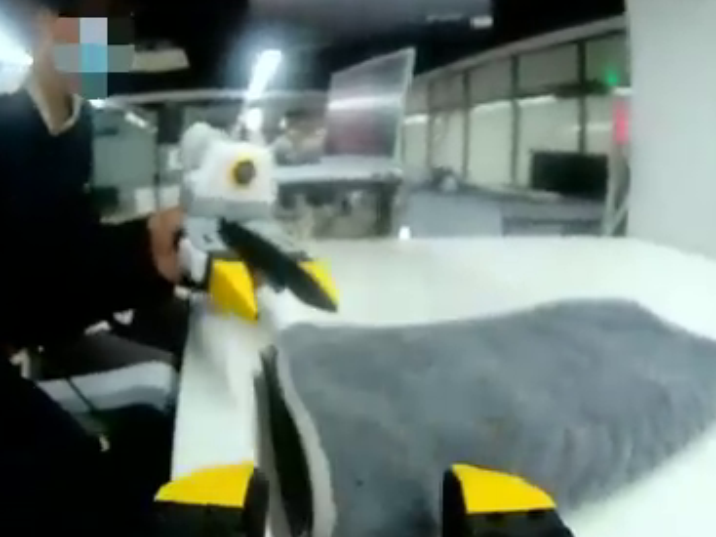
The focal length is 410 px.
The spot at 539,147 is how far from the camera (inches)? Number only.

157.6

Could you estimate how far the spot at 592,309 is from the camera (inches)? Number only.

12.7

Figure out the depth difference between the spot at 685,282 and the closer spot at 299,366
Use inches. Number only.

13.8

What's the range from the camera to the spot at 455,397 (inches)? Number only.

7.5

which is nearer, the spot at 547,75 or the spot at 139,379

spot at 139,379

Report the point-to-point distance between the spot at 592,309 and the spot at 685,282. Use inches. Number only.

17.4

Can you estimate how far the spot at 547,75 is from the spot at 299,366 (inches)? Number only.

180.0

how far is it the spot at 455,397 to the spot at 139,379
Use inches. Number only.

15.1

